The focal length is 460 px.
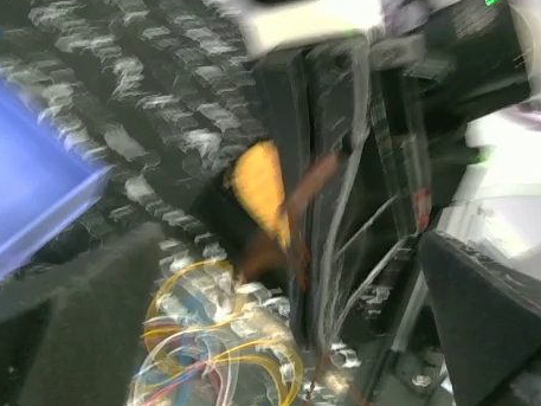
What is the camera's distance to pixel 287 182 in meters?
0.203

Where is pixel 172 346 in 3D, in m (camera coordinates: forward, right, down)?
(0.517, -0.106, 0.156)

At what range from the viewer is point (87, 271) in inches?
4.07

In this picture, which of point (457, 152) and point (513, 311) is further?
point (457, 152)

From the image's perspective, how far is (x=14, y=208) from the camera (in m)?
0.505

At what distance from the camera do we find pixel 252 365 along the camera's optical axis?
1.796ft

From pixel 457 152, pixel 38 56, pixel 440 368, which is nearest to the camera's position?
pixel 457 152

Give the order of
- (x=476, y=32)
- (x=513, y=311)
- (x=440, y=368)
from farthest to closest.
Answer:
1. (x=440, y=368)
2. (x=476, y=32)
3. (x=513, y=311)

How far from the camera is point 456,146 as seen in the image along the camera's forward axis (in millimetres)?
306

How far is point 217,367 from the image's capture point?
1.732 ft

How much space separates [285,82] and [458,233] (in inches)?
27.92

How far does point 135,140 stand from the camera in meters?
0.611

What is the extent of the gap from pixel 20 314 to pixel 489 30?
246mm

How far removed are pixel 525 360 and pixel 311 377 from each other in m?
0.525

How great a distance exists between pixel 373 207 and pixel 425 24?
121mm

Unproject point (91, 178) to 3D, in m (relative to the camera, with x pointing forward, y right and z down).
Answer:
(0.480, -0.182, -0.026)

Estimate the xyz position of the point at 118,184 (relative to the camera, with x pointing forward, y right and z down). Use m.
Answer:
(0.574, -0.184, -0.024)

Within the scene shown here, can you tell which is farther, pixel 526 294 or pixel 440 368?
pixel 440 368

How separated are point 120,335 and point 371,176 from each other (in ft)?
0.441

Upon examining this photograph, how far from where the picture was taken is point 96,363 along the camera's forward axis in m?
0.108

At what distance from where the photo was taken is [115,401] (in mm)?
120

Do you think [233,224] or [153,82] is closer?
[233,224]

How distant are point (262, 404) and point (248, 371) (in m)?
0.039
